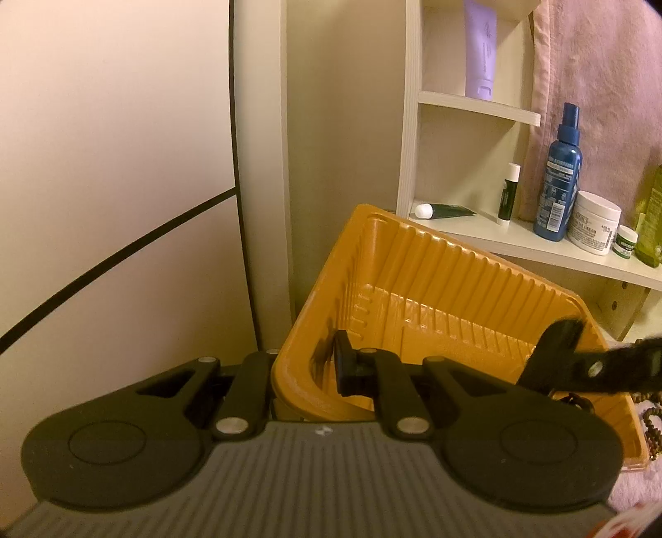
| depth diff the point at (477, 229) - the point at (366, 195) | -0.10 m |
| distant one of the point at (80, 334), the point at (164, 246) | the point at (164, 246) |
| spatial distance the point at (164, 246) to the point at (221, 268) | 0.11 m |
